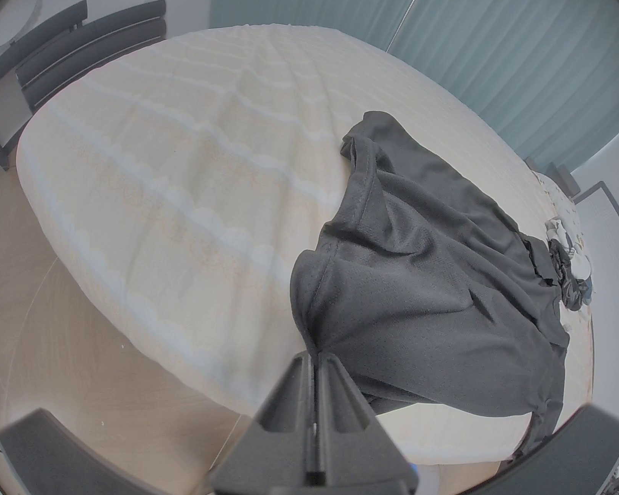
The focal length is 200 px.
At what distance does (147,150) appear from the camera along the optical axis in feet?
0.461

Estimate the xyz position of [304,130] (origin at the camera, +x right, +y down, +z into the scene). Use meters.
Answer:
(-0.006, -0.129, 0.200)

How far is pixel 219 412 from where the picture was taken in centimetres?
9.8

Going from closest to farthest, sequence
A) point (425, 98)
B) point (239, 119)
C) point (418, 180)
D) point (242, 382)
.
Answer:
point (242, 382) → point (239, 119) → point (418, 180) → point (425, 98)

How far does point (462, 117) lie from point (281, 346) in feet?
2.926

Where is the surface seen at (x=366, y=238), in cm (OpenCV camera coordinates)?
(4.0, -0.7, 13.7)

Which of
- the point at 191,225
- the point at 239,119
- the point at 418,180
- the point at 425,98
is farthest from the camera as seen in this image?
the point at 425,98

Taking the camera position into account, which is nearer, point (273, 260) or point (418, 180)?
point (273, 260)

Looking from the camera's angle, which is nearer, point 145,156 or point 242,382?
point 242,382

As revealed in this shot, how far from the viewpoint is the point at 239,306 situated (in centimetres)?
11.5

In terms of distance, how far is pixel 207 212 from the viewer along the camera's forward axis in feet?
0.439

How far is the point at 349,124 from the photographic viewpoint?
233mm

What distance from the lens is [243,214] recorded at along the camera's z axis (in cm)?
14.0

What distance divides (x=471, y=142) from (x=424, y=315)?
0.562m

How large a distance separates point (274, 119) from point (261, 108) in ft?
0.091

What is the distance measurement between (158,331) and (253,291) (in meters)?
0.067

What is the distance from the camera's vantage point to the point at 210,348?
0.102m

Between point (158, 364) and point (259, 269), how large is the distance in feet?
0.312

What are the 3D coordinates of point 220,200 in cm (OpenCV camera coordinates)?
(-6.7, -3.6, 14.0)

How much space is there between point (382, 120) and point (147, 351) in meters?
0.347

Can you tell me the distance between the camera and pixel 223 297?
115 millimetres

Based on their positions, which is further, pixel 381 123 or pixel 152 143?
pixel 381 123

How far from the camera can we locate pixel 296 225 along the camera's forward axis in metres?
0.147
